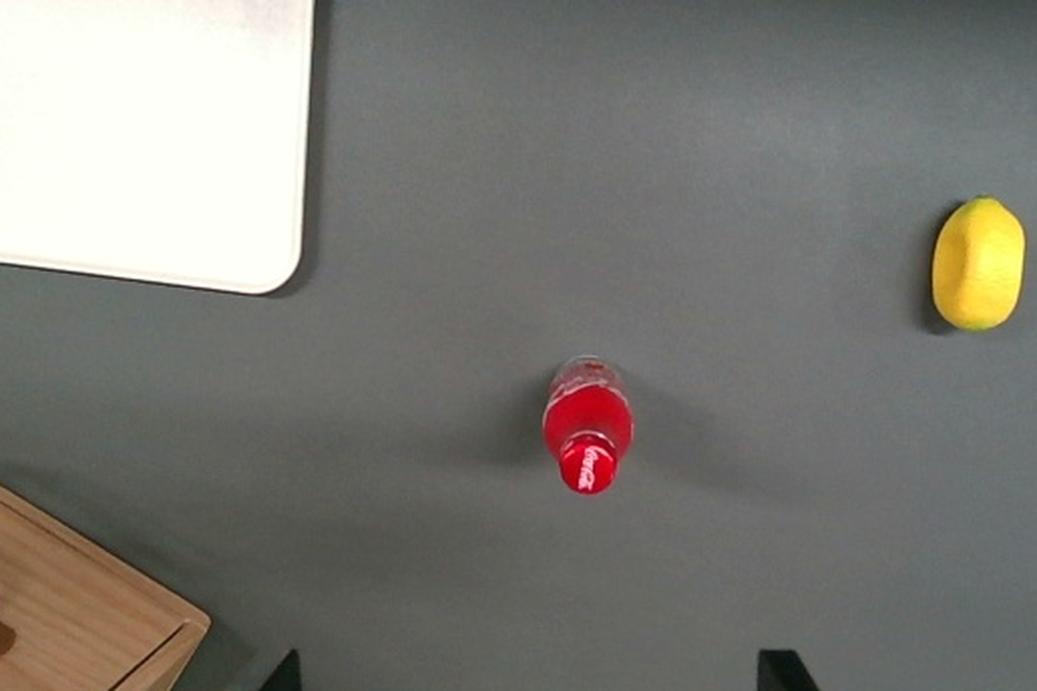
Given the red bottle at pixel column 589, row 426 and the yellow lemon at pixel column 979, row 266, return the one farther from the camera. yellow lemon
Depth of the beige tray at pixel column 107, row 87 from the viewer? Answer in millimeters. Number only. 520
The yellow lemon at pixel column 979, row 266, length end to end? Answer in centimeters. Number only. 8.5
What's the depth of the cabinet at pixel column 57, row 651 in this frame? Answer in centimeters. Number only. 48.5
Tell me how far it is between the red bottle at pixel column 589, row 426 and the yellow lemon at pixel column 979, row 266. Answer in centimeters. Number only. 28.1
